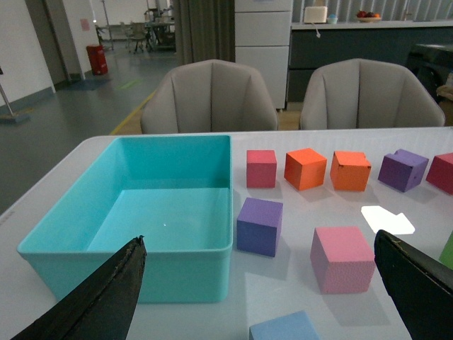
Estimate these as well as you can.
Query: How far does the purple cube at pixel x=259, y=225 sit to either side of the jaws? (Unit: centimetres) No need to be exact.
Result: 4 centimetres right.
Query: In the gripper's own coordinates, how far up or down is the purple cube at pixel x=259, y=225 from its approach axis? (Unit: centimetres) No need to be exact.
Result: 19 centimetres down.
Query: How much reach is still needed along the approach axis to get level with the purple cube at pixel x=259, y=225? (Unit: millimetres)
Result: 224 millimetres.
